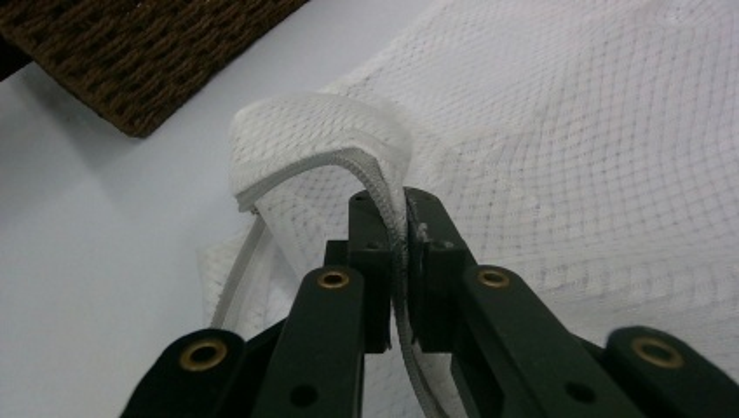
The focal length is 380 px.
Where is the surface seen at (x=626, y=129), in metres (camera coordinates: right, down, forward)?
(0.130, -0.040, 0.188)

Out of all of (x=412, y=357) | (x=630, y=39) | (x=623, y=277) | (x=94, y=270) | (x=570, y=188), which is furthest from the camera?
(x=94, y=270)

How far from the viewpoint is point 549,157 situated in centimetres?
19.2

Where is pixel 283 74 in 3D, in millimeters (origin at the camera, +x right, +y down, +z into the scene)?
(-64, -102, 285)

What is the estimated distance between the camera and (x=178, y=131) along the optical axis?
11.22 inches

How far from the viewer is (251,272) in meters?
0.198

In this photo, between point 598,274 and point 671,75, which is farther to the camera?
point 671,75

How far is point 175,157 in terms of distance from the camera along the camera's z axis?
272mm

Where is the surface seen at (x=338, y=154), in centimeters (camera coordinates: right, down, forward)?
(-0.9, -1.7, 11.3)

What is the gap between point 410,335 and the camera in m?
0.093

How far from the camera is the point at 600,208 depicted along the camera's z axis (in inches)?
6.85

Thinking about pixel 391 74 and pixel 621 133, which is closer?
pixel 621 133

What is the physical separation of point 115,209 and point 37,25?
116mm

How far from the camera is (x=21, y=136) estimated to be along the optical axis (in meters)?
0.343

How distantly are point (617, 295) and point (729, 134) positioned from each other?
0.327 ft

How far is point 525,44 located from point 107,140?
0.320 meters

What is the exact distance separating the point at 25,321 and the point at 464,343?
0.945 feet

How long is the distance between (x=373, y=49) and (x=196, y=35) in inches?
5.13

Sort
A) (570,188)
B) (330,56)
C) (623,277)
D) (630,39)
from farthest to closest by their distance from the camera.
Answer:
(330,56) > (630,39) > (570,188) > (623,277)

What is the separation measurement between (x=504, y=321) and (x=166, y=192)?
254 mm

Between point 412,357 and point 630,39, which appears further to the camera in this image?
point 630,39

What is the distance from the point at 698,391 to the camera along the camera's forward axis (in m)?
0.051

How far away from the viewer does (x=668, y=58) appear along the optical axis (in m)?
0.199
